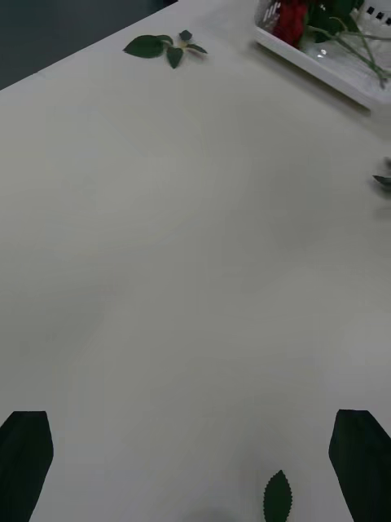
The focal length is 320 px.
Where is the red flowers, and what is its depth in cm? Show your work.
Position in the image: (290, 20)
Opposite edges: (278, 18), (304, 24)
Span in pixels = √((304 − 278)² + (24 − 18)²) = 27 px
Actual span ≈ 5.8 cm
Distance = focal length × actual span / span in pixels = 320 × 5.8 / 27 = 68.7 cm
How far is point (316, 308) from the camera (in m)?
0.43
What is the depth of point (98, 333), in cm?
35.4
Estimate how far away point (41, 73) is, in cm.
51.1
